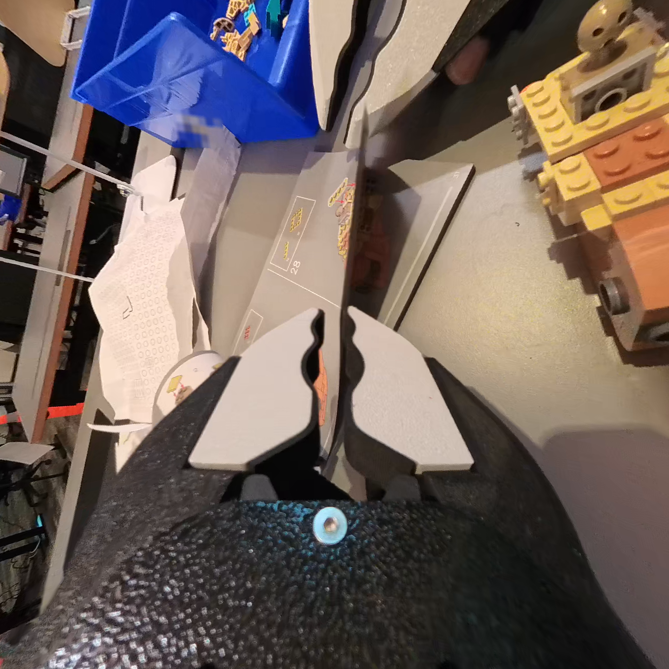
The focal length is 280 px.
What's the range from the camera to the grey table located at (x=488, y=275) (cm)? A rough figure will do. Number only.
13
Tell me which of the point at (x=167, y=225) and the point at (x=172, y=59) is more distant from the lens.
point at (x=167, y=225)
The instruction booklet located at (x=423, y=231) from the grey table located at (x=488, y=275), distance (cm)? A rough figure will do. Number only.
4
I'd like to know which is nearer the camera: the point at (x=548, y=194) or the instruction booklet located at (x=423, y=231).
point at (x=548, y=194)
What is the depth value of the point at (x=7, y=226) (cm)? A rough figure will do. Number only.
267
